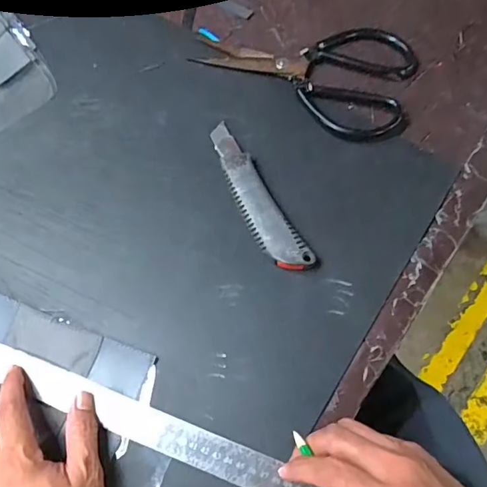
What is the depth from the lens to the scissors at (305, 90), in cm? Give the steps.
Opposite edges: (191, 60), (418, 60)
True size parallel to the image plane ≈ 22.5 cm
Size in the image = 418 − 191 = 227 px
Focal length ≈ 470 px
Depth = focal length × true size ÷ size in the image = 470 × 22.5 ÷ 227 = 46.6 cm
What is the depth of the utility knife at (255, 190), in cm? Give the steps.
Opposite edges: (211, 132), (301, 270)
True size parallel to the image plane ≈ 14.9 cm
Size in the image = √((301 − 211)² + (270 − 132)²) = 165 px
Depth = focal length × true size ÷ size in the image = 470 × 14.9 ÷ 165 = 42.4 cm
